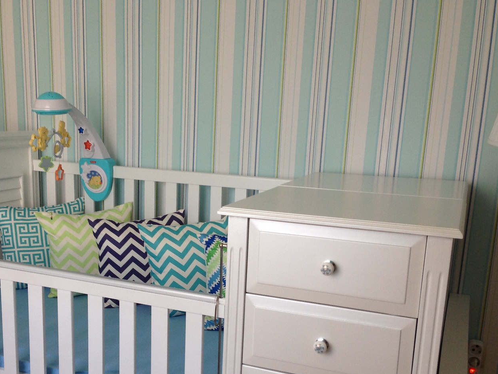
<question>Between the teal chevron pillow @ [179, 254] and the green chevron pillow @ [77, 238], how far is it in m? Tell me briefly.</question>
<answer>Roughly 0.46 meters in a straight line.</answer>
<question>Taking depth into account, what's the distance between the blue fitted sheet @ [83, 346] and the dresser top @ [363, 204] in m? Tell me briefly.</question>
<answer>1.10 meters</answer>
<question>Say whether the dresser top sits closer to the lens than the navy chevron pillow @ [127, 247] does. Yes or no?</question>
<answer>Yes</answer>
